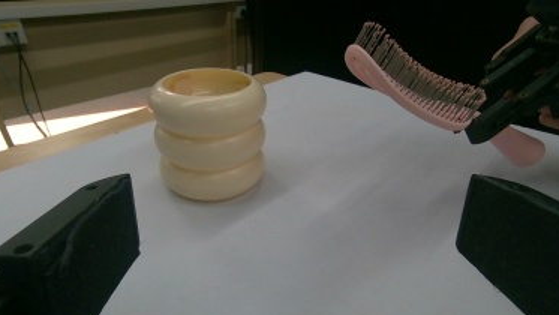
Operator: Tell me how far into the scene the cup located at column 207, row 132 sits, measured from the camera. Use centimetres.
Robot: Its depth is about 26 centimetres.
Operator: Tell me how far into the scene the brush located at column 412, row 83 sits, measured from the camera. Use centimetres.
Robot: Its depth is about 25 centimetres.
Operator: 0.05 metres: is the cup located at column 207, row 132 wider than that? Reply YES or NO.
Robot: YES
